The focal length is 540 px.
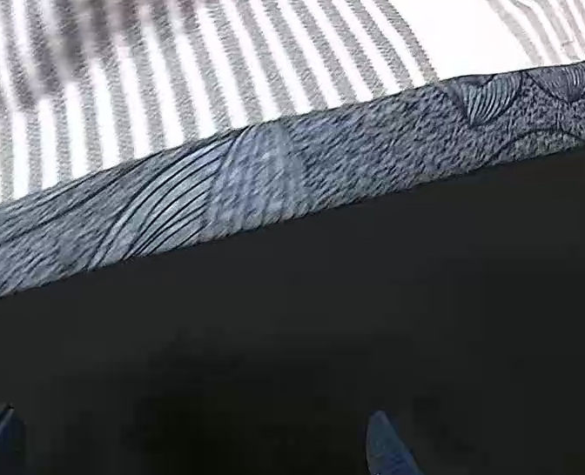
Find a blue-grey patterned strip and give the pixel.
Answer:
(190, 186)

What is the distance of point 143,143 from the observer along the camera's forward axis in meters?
0.21

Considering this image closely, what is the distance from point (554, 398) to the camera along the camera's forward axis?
156 millimetres

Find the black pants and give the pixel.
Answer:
[277, 369]

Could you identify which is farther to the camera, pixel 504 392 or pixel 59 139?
pixel 59 139

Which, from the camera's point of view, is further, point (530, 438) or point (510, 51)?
point (510, 51)

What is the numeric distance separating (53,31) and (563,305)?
227 millimetres

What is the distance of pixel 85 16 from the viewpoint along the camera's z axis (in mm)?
204

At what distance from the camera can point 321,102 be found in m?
0.23

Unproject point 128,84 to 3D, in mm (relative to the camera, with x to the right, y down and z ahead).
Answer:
(-70, -67, 221)

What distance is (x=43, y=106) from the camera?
8.40 inches

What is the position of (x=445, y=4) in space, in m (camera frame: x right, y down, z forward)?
(0.084, -0.120, 0.255)

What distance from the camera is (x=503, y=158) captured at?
197mm

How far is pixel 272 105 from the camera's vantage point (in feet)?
0.73

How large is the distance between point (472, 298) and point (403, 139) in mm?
62

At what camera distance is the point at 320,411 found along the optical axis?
15.3 cm

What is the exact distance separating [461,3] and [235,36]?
123 millimetres

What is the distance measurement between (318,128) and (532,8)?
0.17 metres
